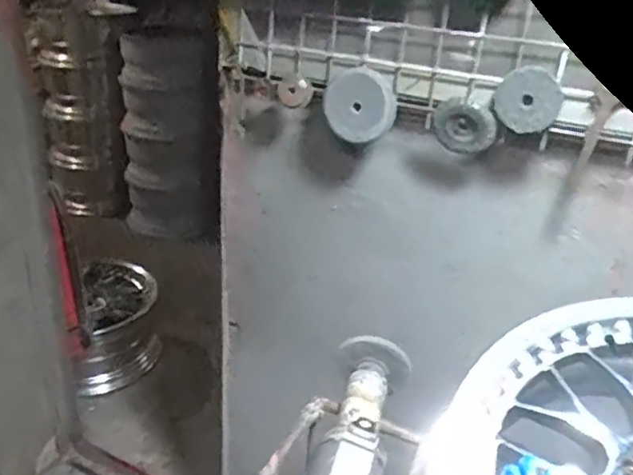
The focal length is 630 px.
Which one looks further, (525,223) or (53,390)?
(53,390)

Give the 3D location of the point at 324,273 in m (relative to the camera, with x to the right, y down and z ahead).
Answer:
(0.013, 0.063, 1.114)

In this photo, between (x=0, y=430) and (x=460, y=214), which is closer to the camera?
(x=460, y=214)

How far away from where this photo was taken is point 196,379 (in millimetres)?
1853

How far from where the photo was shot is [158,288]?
2.117 meters

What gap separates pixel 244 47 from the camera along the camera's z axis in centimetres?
98.2

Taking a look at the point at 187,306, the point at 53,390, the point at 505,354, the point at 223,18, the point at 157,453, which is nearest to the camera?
the point at 505,354

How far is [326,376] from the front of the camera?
1166 millimetres

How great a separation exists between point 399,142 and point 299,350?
1.436 feet

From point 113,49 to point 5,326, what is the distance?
1.361 metres

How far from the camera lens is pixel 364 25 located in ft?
2.845

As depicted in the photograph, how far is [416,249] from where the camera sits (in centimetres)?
105.0

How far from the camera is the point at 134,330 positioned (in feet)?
6.250

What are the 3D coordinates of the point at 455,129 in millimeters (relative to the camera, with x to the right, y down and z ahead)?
(191, -148, 870)

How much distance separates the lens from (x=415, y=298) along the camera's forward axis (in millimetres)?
1066

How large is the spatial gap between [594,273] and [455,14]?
42.8 cm

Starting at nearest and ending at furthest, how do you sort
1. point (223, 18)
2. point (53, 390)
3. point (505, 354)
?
point (505, 354)
point (223, 18)
point (53, 390)

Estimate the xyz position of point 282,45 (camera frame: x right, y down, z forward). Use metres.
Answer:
(-0.051, -0.288, 0.941)

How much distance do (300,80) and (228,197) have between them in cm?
27.4

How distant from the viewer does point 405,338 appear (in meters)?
1.078

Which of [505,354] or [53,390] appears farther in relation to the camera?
[53,390]

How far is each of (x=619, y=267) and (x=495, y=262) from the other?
0.175 m

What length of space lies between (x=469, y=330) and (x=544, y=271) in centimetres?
15.7
